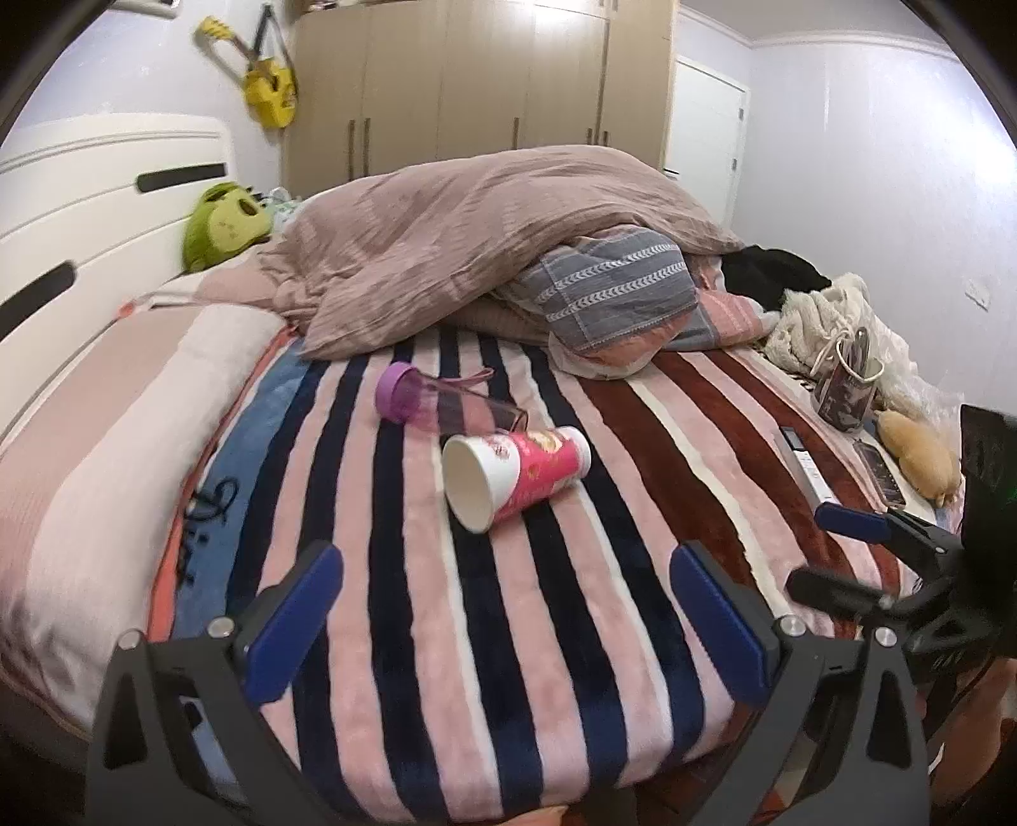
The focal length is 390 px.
1. Estimate the real-world distance between the cup at (517, 475) and the purple-lidded bottle at (439, 400). Answer in mm.
158
2. wondering how long the cup is
Answer in mm.
133
3. Wider than 100 mm? I mean the cup.
No
4. Which sits further from the lens, the cup or the purple-lidded bottle?
purple-lidded bottle
